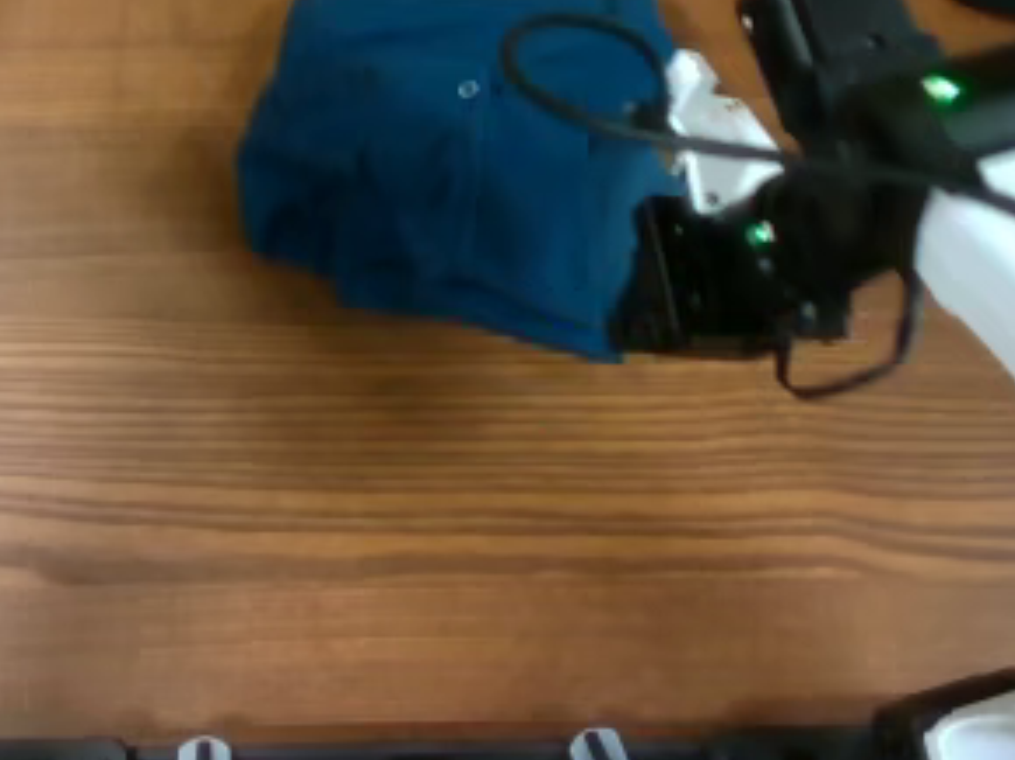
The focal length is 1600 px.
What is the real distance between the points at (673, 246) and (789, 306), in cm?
5.5
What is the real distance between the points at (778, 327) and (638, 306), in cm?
8.4
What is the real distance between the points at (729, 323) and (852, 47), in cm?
13.7
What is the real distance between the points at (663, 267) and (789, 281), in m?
0.05
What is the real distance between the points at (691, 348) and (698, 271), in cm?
3.5
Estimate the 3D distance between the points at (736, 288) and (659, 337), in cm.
4.0
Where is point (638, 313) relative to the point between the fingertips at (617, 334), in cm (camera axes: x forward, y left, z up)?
-1.1, -0.9, 1.1
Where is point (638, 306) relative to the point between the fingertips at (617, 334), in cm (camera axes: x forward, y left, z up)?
-1.9, -0.7, 1.5
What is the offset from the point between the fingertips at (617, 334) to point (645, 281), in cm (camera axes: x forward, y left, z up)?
-3.3, -0.8, 2.8
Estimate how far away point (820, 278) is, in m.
0.67
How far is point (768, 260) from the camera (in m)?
0.68
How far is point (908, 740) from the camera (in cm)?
69.8
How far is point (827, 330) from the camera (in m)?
0.73
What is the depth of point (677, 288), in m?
0.69
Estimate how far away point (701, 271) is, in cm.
70.4
